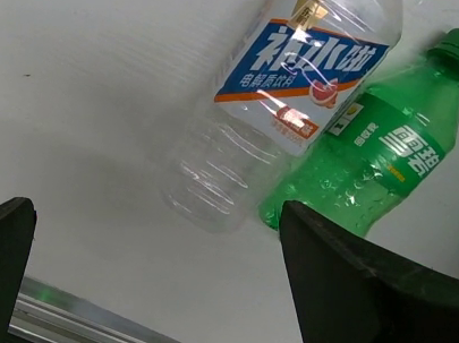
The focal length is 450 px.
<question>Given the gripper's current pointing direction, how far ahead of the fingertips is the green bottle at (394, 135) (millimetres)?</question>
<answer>Roughly 79 millimetres ahead of the tips.</answer>
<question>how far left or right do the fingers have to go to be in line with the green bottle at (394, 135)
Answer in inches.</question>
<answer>My estimate is 4.9 inches to the right.</answer>
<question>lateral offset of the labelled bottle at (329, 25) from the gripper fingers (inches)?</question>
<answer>3.2 inches to the right to line up with the labelled bottle at (329, 25).</answer>
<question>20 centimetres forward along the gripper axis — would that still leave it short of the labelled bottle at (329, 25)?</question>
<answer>No.</answer>
